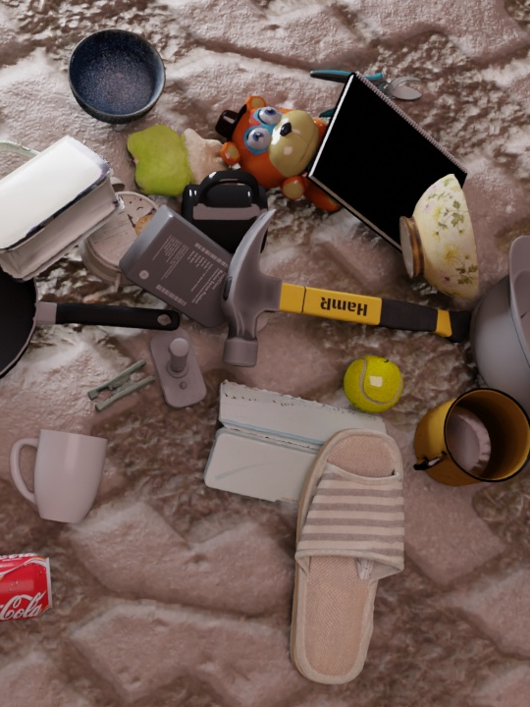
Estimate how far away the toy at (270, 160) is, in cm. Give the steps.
Edges: (220, 152), (340, 208)
Physical size ~ 15.7 cm
Apparent size = sqrt((340 - 220)**2 + (208 - 152)**2) = 132 px
Focal length ~ 900 px
Distance = focal length * physical size / apparent size = 900 * 15.7 / 132 = 107.0 cm
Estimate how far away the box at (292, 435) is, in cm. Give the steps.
Edges: (218, 396), (384, 433)
Physical size ~ 18.8 cm
Apparent size = sqrt((384 - 218)**2 + (433 - 396)**2) = 170 px
Distance = focal length * physical size / apparent size = 900 * 18.8 / 170 = 99.5 cm
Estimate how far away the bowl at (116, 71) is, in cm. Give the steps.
Edges: (67, 75), (165, 75)
Physical size ~ 11.5 cm
Apparent size = 165 - 67 = 98 px
Distance = focal length * physical size / apparent size = 900 * 11.5 / 98 = 105.6 cm
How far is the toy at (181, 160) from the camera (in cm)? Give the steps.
Edges: (126, 145), (222, 145)
Physical size ~ 11.3 cm
Apparent size = 222 - 126 = 96 px
Distance = focal length * physical size / apparent size = 900 * 11.3 / 96 = 105.9 cm
